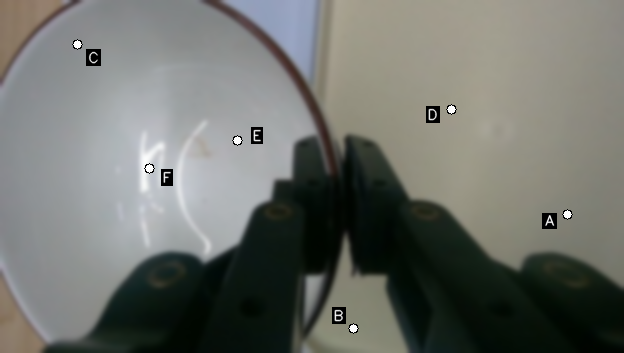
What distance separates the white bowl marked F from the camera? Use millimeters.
160
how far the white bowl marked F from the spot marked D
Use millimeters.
203
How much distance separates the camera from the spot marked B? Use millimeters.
260
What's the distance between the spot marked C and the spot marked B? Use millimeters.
257
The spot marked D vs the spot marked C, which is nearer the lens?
spot marked C
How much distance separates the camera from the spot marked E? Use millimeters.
145
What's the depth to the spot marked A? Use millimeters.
225
